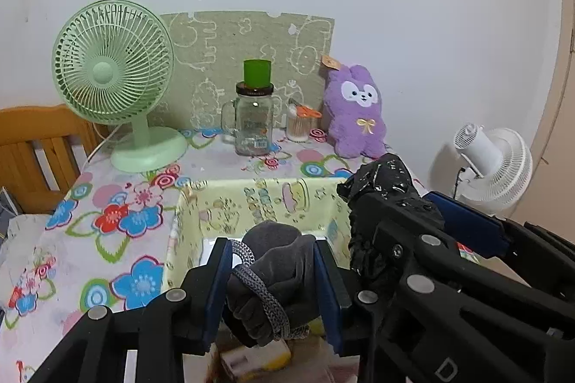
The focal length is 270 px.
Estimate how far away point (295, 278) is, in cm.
10.9
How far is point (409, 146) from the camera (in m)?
0.742
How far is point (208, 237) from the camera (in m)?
0.329
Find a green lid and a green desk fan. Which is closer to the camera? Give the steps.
Green lid: pixel (255, 69), depth ≈ 45.0 cm
Green desk fan: pixel (114, 49), depth ≈ 30.3 cm
Depths: 30.3 < 45.0
Answer: green desk fan
